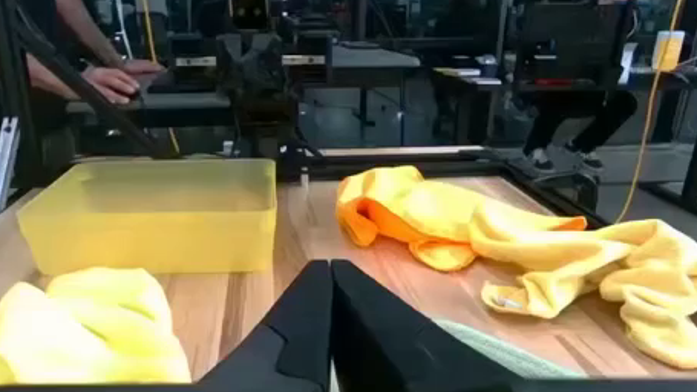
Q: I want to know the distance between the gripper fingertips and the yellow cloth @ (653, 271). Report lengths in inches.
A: 16.3
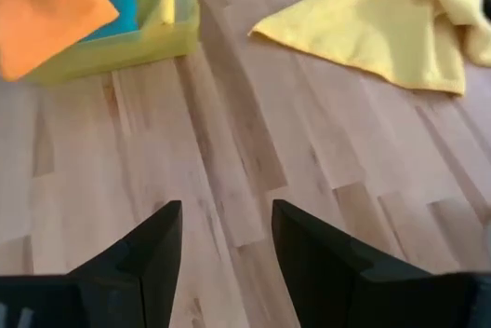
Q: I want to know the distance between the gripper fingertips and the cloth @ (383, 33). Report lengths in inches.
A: 16.7
